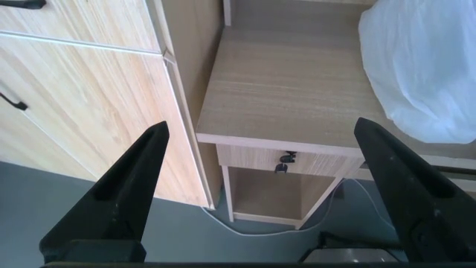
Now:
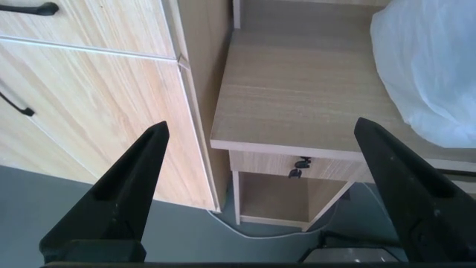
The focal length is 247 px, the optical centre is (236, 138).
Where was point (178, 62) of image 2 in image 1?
[163, 57]
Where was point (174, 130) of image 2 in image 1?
hidden
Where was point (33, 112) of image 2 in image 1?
[26, 106]
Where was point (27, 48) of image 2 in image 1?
[17, 42]
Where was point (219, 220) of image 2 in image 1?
[213, 218]
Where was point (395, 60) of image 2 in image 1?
[379, 57]
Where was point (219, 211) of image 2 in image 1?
[212, 208]
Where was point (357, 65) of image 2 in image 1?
[344, 62]
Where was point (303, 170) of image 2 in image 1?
[288, 165]
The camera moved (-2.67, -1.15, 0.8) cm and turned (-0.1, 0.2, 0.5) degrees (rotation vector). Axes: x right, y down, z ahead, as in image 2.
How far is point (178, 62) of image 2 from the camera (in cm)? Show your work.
Match in image 1: (163, 57)
Lens distortion: small
Corrected for the turn = (163, 57) rotated by (0.1, -0.2, -0.5) degrees = (161, 57)
Shift in x = 161 - 178 = -17 px
Pixels from centre = 161 - 236 = -75 px
Depth = (focal length × move right - pixels from centre × move ahead) / shift = (247 × (-2.67) - (-75) × 0.8) / (-17) = (-659.49 - (-60)) / (-17) = -599.49 / (-17) = 35.3 cm
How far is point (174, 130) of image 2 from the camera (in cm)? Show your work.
Match in image 1: hidden, so can't triangulate
Depth by eye ≈ 51.9 cm
